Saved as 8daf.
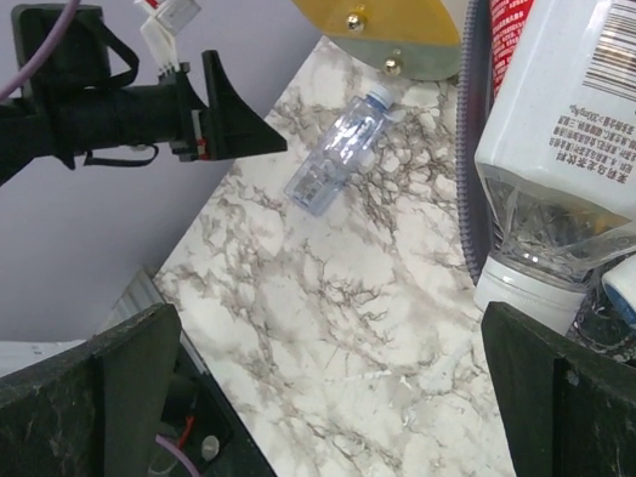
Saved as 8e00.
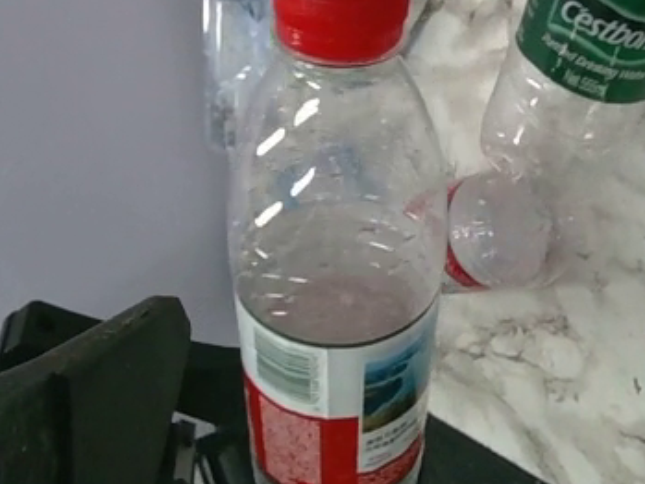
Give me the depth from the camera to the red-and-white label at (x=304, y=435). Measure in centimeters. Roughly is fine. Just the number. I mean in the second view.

26

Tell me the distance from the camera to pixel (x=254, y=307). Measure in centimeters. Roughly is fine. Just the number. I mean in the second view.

23

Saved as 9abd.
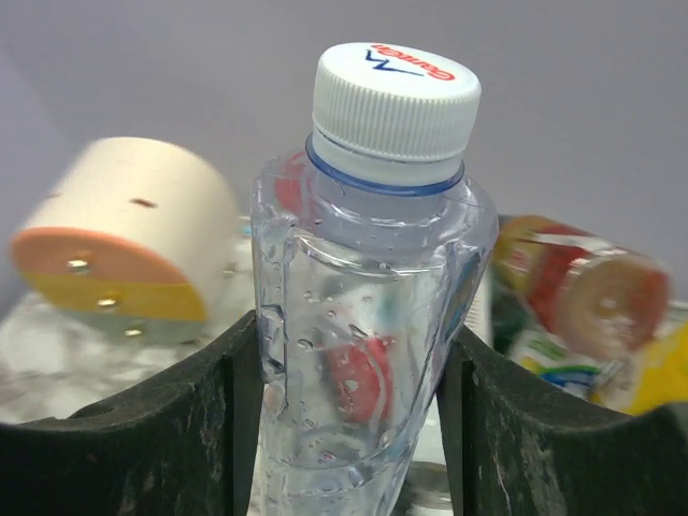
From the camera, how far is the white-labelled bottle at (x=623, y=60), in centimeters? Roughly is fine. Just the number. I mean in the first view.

12

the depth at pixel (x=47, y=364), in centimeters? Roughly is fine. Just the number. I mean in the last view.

70

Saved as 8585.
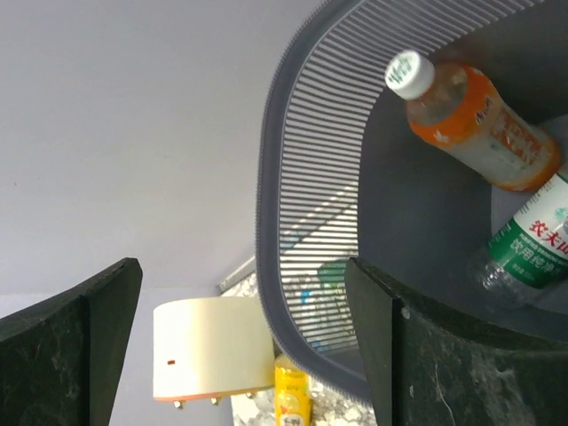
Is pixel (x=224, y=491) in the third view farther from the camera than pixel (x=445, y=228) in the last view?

no

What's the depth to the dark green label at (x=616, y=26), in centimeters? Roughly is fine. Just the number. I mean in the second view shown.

29

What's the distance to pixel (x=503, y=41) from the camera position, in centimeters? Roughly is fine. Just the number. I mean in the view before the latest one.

48

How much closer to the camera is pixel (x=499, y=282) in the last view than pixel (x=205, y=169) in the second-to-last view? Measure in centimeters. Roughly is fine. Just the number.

25

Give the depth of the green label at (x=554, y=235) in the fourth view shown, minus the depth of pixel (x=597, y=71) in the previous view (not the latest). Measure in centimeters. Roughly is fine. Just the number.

-13

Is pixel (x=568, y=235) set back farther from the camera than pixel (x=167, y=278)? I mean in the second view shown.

no

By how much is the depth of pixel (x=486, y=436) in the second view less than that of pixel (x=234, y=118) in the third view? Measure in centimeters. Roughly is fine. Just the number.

14

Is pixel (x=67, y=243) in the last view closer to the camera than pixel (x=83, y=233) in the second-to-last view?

no

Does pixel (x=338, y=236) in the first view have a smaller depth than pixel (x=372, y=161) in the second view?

no

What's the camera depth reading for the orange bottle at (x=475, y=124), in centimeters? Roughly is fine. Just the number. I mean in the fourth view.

31

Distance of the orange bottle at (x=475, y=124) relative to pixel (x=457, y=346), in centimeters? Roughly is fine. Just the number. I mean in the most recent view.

28

